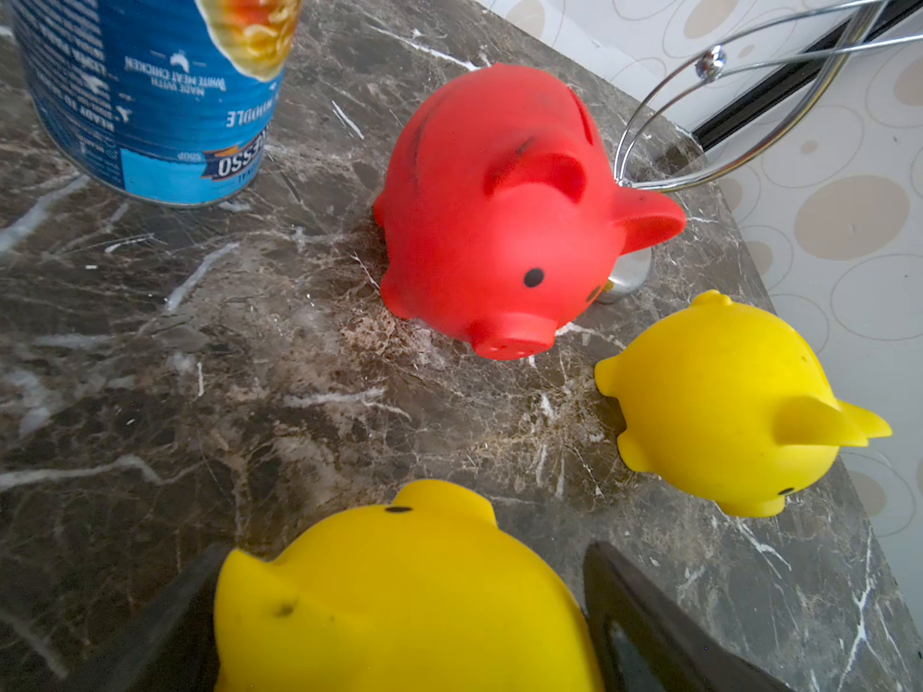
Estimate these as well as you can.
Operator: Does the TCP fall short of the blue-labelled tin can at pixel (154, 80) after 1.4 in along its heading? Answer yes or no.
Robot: Yes.
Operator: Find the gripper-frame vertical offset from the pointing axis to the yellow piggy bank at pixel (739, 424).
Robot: Down: 1.5 in.
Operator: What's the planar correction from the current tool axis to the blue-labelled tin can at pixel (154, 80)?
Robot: Left: 2.9 in / up: 4.0 in.
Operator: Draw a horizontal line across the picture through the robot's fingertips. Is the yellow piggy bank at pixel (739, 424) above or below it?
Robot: Above.
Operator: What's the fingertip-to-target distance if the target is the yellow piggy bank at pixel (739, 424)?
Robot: 8.0 in.
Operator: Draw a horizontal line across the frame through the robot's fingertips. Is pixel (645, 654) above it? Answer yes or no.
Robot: No.
